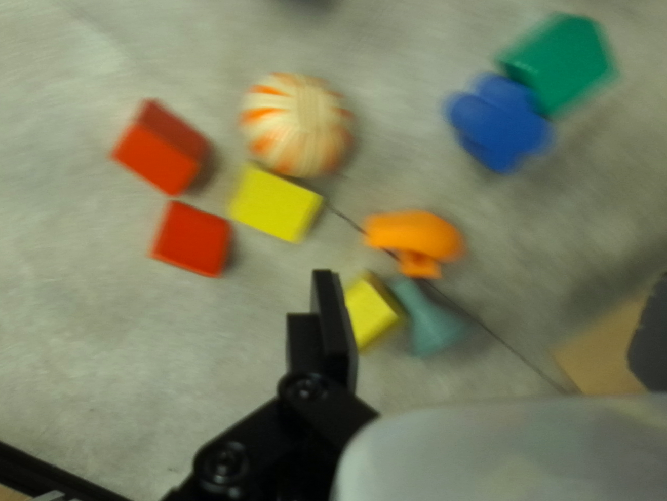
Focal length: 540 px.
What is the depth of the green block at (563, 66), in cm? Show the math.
Physical span ≈ 4.4 cm
Opposite edges: (537, 27), (584, 97)
Span in the image = sqrt((584 - 537)^2 + (97 - 27)^2) = 84 px
Depth = focal length * physical span / span in the image = 540 * 4.4 / 84 = 28.3 cm
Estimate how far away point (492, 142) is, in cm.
28.4
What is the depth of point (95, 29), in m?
0.282
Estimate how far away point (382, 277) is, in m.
0.367
